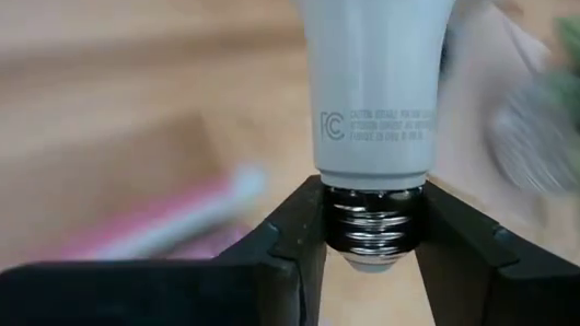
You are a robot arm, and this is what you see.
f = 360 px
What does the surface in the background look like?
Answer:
It looks like a light tan, wood-coloured surface, though it is blurry.
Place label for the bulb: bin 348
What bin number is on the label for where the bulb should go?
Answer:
Bin 348
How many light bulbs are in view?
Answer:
There is one light bulb.
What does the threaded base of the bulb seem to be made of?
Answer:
It seems to be made of shiny metal.
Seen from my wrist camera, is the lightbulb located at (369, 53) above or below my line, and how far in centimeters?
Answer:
Up: 4.5 cm.
